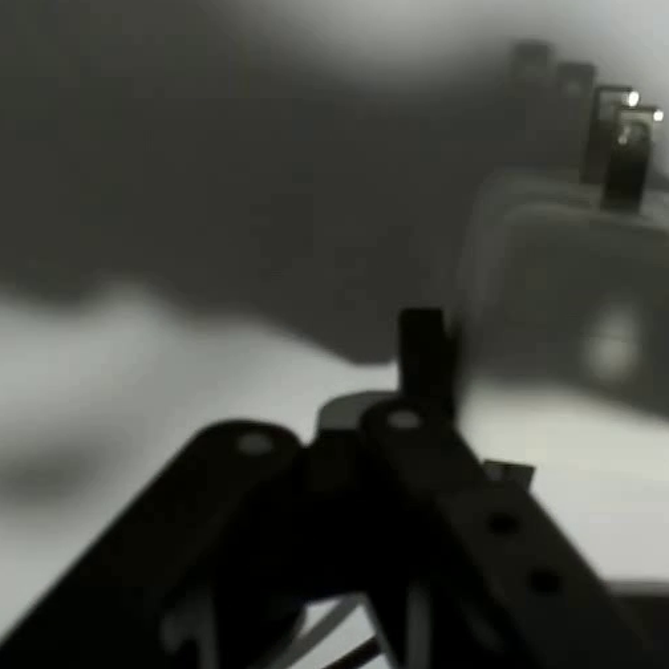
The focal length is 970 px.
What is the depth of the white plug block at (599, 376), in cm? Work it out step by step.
Actual size: about 4.3 cm
Edge pixels: (587, 469), (622, 208)
Size in pixels = sqrt((622 - 587)^2 + (469 - 208)^2) = 263 px
Depth = focal length * actual size / size in pixels = 970 * 4.3 / 263 = 15.9 cm
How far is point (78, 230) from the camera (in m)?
0.17
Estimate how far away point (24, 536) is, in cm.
18.9
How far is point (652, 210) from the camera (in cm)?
15.2
